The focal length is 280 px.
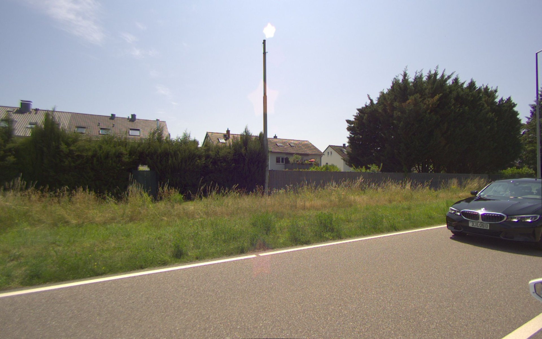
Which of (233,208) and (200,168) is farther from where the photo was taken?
(200,168)

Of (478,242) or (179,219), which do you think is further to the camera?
(179,219)

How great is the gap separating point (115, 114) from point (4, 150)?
3409cm

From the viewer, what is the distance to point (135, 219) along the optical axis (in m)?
7.98

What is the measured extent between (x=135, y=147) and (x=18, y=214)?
28.1ft

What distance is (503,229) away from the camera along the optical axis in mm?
6470

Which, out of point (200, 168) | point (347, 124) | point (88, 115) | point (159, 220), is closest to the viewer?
point (159, 220)

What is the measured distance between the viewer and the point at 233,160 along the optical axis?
17786 mm

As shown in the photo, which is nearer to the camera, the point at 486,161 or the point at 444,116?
the point at 444,116

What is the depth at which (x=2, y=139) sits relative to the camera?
12.5 metres

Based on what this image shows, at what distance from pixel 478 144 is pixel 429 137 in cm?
651

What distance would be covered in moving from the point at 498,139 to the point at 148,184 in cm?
3224

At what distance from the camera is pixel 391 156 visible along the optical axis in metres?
26.7

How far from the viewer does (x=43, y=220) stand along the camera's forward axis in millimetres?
6951

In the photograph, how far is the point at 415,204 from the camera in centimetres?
1245

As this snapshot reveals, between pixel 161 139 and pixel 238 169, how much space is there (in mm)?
4857

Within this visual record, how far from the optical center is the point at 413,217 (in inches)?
355

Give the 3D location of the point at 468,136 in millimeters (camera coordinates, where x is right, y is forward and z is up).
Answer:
(17479, 24840, 2995)

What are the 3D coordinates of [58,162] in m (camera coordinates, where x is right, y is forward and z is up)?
(-10.25, 13.30, 0.40)

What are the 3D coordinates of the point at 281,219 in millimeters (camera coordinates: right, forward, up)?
(242, 8539, -1422)

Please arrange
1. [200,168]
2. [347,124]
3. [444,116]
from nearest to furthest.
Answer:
[200,168]
[444,116]
[347,124]

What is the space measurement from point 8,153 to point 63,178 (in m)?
2.33

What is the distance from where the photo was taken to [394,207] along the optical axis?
10333 millimetres
